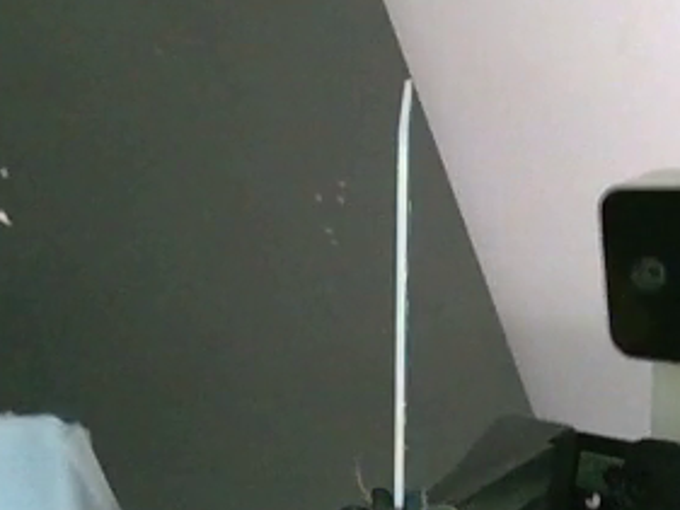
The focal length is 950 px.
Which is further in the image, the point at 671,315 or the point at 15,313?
the point at 15,313

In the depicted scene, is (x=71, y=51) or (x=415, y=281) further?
(x=415, y=281)

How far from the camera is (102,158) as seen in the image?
376mm

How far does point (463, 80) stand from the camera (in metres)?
0.84

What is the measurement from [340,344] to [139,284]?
15.5 cm

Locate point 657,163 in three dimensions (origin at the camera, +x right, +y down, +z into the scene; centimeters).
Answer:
(26.3, -7.6, 77.2)

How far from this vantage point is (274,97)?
537mm

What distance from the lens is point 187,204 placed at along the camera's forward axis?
0.42m

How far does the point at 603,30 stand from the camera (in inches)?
31.24

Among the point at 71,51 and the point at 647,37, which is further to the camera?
the point at 647,37

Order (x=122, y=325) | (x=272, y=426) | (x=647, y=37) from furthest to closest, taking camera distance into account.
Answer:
(x=647, y=37), (x=272, y=426), (x=122, y=325)

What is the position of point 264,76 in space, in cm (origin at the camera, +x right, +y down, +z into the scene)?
(-4.2, -10.1, 53.5)

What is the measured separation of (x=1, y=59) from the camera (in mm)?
345

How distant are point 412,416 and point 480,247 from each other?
0.32 m

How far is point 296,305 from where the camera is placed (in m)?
0.47

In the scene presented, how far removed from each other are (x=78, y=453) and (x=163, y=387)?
2.58 inches

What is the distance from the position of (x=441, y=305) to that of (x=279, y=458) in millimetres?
268

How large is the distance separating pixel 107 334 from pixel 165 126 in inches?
4.72

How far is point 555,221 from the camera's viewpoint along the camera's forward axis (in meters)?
0.81

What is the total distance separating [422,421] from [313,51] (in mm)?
245

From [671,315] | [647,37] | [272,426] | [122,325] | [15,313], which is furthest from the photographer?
[647,37]

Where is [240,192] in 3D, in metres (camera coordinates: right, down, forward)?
(-0.048, -0.031, 0.464)

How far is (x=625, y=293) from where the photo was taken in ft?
0.71
